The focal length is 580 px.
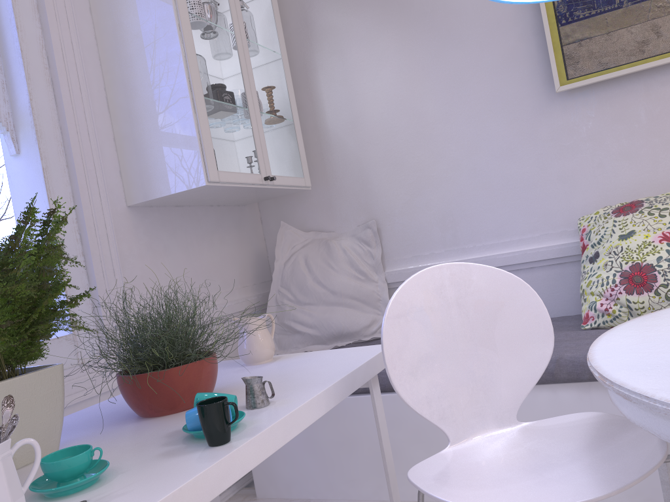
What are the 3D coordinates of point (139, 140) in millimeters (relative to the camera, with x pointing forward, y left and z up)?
(2186, 738, 415)

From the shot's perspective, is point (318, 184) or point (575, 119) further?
point (318, 184)

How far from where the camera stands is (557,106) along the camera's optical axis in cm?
244

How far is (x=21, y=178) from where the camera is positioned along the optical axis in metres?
2.01

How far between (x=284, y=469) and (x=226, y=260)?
3.28 feet

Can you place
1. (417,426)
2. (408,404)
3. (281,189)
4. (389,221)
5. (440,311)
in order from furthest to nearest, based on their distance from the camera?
(389,221), (281,189), (417,426), (440,311), (408,404)

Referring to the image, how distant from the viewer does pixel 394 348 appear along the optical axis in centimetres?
126

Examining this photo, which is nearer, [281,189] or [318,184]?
[281,189]

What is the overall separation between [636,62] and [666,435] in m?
1.85

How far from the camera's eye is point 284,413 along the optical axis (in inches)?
45.5

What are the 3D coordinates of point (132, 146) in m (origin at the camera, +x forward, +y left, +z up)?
(2.20, 0.77, 0.40)

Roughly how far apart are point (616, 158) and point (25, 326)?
220 cm

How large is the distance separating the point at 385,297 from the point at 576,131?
3.61 ft

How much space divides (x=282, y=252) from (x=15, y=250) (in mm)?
1734

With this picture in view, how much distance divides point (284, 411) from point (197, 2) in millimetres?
1683

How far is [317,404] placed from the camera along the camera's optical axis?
1.25m

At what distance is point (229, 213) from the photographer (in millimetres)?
2844

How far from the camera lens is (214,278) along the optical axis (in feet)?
8.69

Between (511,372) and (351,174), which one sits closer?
(511,372)

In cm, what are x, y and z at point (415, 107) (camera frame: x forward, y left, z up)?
(270, -37, 67)

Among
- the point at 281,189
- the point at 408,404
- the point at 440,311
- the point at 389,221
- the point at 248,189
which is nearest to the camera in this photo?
the point at 408,404

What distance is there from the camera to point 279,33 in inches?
109

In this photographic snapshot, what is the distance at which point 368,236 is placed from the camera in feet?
9.21
